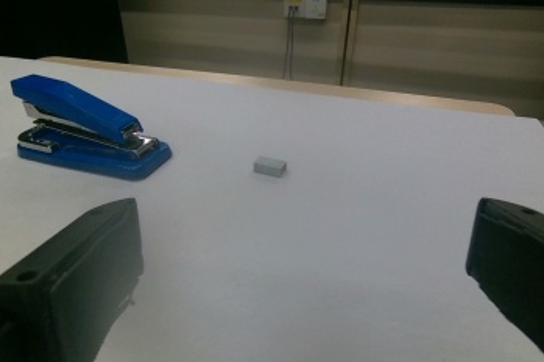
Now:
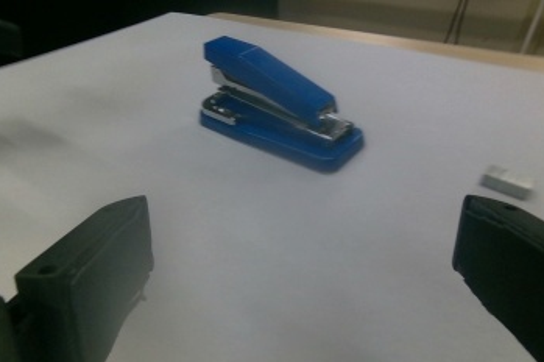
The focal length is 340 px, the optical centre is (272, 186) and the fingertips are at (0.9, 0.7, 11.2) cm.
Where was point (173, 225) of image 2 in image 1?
out of view
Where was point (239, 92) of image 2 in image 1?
[54, 123]
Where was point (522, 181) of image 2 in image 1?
[279, 165]
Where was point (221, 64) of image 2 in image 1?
[31, 99]
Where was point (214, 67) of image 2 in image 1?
[26, 103]
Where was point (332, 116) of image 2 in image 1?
[138, 134]
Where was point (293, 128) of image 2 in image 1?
[106, 148]
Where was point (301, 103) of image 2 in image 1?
[107, 126]
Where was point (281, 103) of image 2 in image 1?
[91, 128]
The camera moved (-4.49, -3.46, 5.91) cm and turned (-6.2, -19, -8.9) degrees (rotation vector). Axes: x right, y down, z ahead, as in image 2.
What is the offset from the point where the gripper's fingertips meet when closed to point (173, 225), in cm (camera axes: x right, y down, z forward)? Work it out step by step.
Same point in image 1: out of view, so can't triangulate
Depth ≈ 19.7 cm
Right of the camera = (x - centre x) × depth / focal length = (173 - 272) × 19.7 / 340 = -5.7 cm
Down from the camera = (y - centre y) × depth / focal length = (225 - 186) × 19.7 / 340 = 2.3 cm
From the fingertips = (right, down, depth) - fingertips = (-5.7, 2.3, 19.7) - (0.9, 0.7, 11.2) = (-6.6, 1.6, 8.5) cm
If I closed now, would that point be between the fingertips? no
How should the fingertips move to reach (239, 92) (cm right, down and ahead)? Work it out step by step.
Same point in image 1: (54, 123)
Lens distortion: small
Corrected for the turn = (54, 123) rotated by (6.2, 19, 8.9) degrees = (198, 73)
Parallax in x = 198 - 239 = -41 px
Pixels from centre = 198 - 272 = -74 px
Depth = (focal length × move right - pixels from centre × move ahead) / parallax = (340 × (-4.49) - (-74) × 5.91) / (-41) = (-1526.6 - (-437.34)) / (-41) = -1089.26 / (-41) = 26.6 cm
Right of the camera = (x - centre x) × depth / focal length = (239 - 272) × 26.6 / 340 = -2.6 cm
Down from the camera = (y - centre y) × depth / focal length = (92 - 186) × 26.6 / 340 = -7.4 cm
From the fingertips = (right, down, depth) - fingertips = (-2.6, -7.4, 26.6) - (0.9, 0.7, 11.2) = (-3.5, -8.1, 15.4) cm
If I closed now, would that point be between the fingertips? no
